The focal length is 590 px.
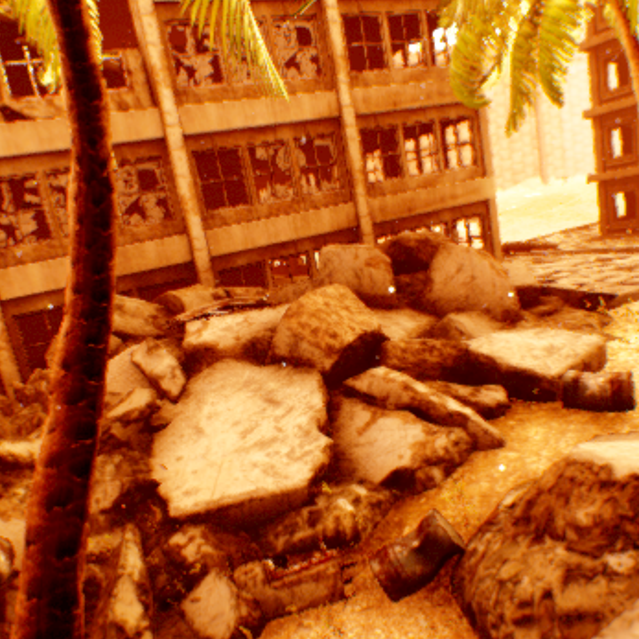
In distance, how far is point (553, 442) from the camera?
7554mm

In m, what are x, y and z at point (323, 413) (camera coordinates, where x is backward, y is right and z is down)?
(-8.51, 0.04, 1.39)

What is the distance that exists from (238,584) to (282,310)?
6007 millimetres

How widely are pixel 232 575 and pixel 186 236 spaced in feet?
33.6

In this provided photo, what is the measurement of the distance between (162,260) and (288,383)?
6.65 metres

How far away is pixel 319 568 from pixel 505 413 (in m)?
3.96

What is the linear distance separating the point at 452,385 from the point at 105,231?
6759mm

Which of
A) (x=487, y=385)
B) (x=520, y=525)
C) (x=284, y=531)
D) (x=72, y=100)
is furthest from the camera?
(x=487, y=385)

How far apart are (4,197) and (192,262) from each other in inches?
351

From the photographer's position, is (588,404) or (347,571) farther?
(588,404)

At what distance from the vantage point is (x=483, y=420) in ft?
27.2

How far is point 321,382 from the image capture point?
30.6 feet

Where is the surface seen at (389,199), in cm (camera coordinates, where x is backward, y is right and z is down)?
(-1774, 202, -345)

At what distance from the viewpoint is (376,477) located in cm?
774

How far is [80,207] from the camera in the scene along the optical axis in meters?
3.41

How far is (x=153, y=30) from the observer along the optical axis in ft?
46.7

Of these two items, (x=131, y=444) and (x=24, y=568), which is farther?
(x=131, y=444)

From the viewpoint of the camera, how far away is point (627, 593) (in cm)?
409

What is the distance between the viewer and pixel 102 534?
7.41 m

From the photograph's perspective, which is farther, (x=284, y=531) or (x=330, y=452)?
(x=330, y=452)

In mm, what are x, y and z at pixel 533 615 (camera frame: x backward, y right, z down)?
(-4519, 1667, 2333)

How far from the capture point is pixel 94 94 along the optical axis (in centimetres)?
357

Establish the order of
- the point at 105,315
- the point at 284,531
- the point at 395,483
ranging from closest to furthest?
1. the point at 105,315
2. the point at 284,531
3. the point at 395,483
